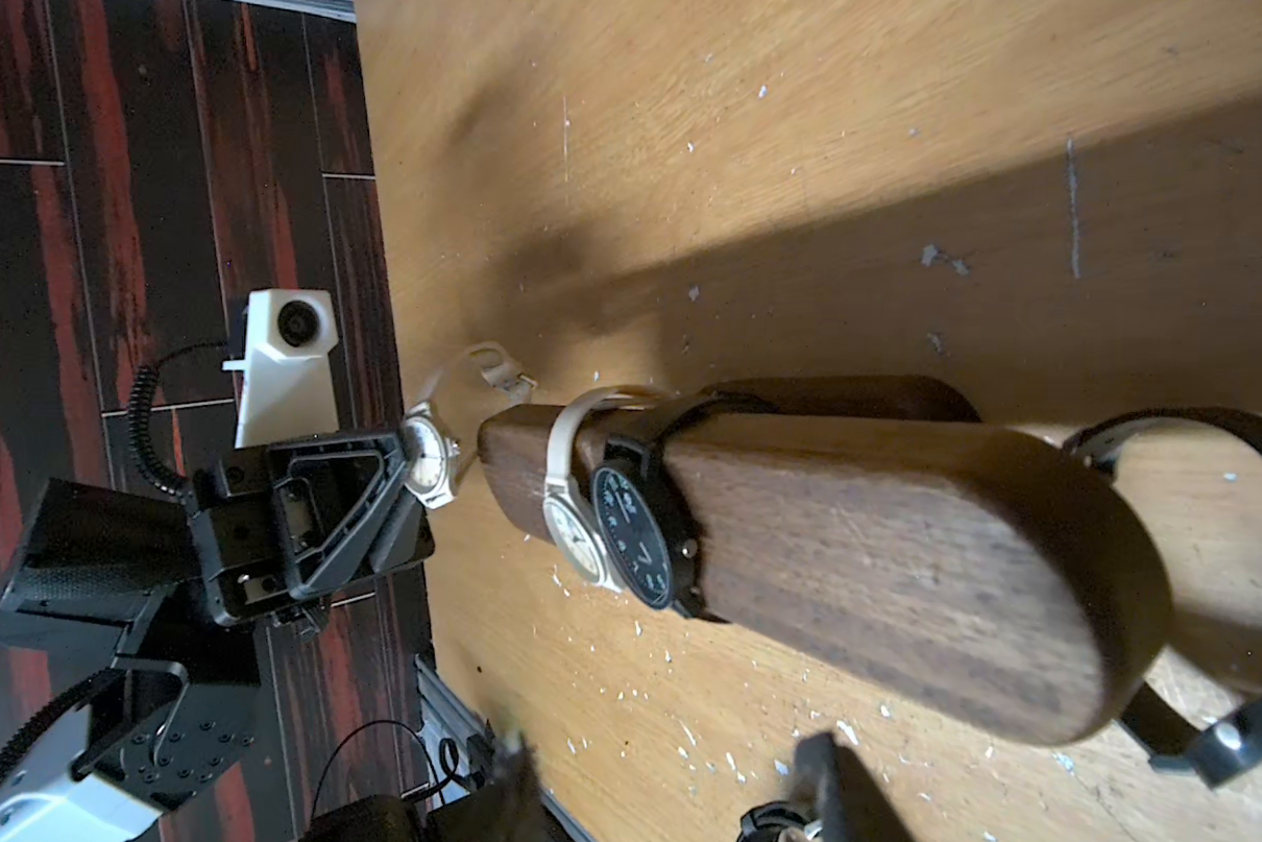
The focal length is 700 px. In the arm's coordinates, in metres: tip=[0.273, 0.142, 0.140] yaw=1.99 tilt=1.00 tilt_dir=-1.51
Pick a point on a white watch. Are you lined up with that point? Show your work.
White watch: pixel (567, 509)
Going straight down, the gripper lands at: (923, 662)
Offset right in the picture ≈ -0.113 m
Offset up in the picture ≈ -0.002 m
Picture right, in the arm's axes = (cos(yaw), sin(yaw)) = (cos(1.99), sin(1.99)) = (-0.407, 0.913)
Picture up, in the arm's axes = (-sin(yaw), cos(yaw)) = (-0.913, -0.407)
Move = offset right × picture right + offset up × picture up = -0.113 × (-0.407, 0.913) + (-0.002) × (-0.913, -0.407) = (0.048, -0.102) m
New position = tip + move = (0.273, 0.142) + (0.048, -0.102) = (0.321, 0.040) m
Distance to move = √(0.048² + (-0.102)²) = 0.113 m
Lined up (within 0.02 m)? 0.113 ≥ 0.02, so no
